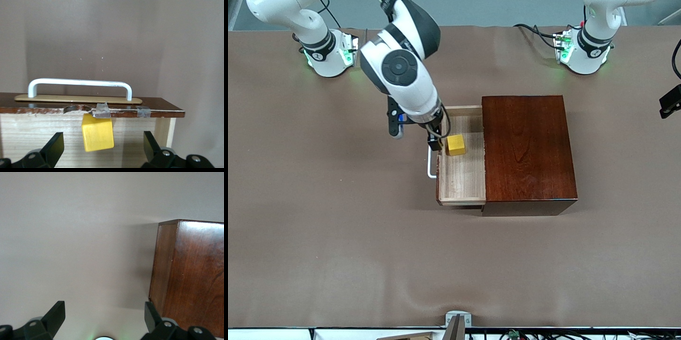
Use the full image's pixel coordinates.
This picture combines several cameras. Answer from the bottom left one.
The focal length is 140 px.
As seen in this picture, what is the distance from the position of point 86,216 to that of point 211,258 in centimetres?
47.4

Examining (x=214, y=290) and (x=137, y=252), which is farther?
(x=137, y=252)

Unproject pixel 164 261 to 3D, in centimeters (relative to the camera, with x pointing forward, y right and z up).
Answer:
(43.8, 17.1, -1.7)

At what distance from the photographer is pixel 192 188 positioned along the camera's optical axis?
1.740 ft

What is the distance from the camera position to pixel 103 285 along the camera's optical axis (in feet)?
2.094

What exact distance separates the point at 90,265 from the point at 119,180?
38.2 cm

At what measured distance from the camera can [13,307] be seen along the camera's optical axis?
70.3cm

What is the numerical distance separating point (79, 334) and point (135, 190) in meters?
0.741

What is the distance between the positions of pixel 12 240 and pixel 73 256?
0.297 m

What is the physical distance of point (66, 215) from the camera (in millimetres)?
592

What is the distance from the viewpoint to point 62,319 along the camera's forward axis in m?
0.144

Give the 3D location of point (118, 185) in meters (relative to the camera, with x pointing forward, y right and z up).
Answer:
(0.551, 0.027, 0.286)

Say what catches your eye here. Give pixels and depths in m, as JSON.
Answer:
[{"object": "box", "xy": [189, 277], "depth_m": 0.383}]

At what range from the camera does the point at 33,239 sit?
0.625 m

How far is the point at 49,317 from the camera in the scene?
0.377ft

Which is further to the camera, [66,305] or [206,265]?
[66,305]

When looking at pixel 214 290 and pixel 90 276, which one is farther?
pixel 90 276

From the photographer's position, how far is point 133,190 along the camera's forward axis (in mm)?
550
